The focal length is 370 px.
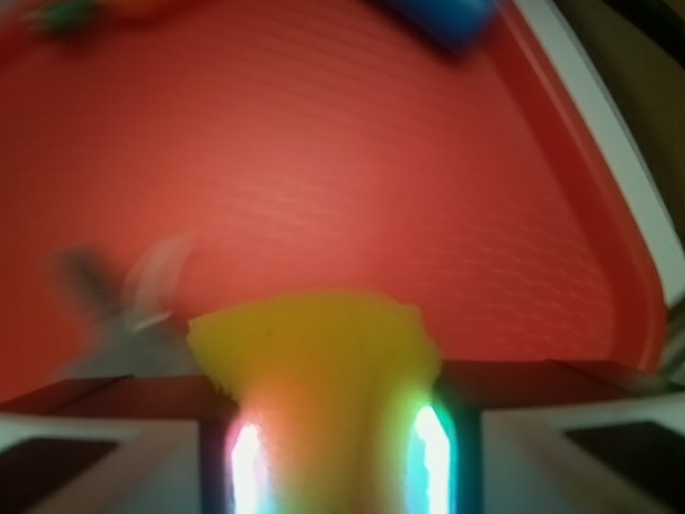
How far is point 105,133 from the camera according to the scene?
16.3 cm

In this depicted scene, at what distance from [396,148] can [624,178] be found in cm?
13.8

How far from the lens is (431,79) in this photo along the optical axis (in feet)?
0.62

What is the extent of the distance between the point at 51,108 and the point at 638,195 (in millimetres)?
319

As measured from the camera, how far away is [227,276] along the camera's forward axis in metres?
0.17

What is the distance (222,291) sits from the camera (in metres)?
0.17

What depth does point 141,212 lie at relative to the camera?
164mm

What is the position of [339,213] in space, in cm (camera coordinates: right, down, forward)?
(-0.1, -2.1, 17.9)

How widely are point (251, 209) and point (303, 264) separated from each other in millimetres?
36

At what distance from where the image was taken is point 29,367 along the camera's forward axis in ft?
0.49

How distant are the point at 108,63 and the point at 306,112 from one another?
100mm

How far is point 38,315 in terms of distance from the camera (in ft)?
0.50

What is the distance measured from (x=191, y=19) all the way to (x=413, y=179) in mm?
137

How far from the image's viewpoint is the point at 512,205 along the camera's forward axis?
19.3 centimetres

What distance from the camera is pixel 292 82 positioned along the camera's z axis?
0.18 metres

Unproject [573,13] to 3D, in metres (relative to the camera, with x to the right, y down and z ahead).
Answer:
(0.138, -0.145, 0.205)

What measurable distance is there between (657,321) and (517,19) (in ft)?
0.56

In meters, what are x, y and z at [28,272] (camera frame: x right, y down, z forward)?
(-0.146, 0.007, 0.154)
